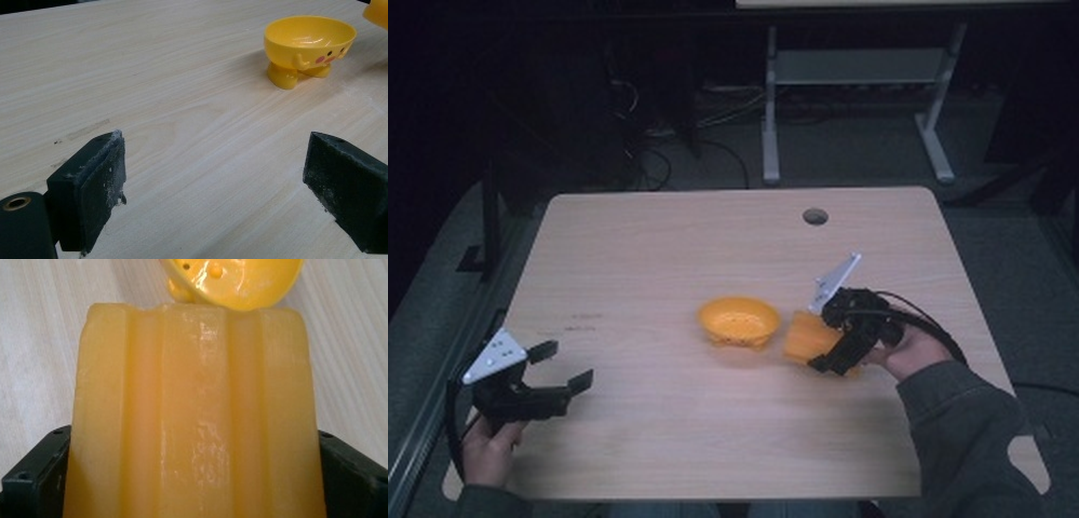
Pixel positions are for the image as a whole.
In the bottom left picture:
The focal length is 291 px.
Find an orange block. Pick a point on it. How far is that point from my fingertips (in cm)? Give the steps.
Where the fingertips would meet: at (181, 435), depth ≈ 11.2 cm
Orange block: at (192, 446), depth ≈ 7.4 cm
Forward = object depth - fingertip depth = 7.4 - 11.2 = -3.8 cm
Right of the fingertips ≈ 0.0 cm
Down from the fingertips ≈ 0.1 cm
Distance = √(forward² + right² + down²) = √((-3.8)² + 0.0² + 0.1²) = 3.8 cm
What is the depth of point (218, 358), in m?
0.080
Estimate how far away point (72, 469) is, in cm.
7.5
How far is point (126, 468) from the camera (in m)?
0.075
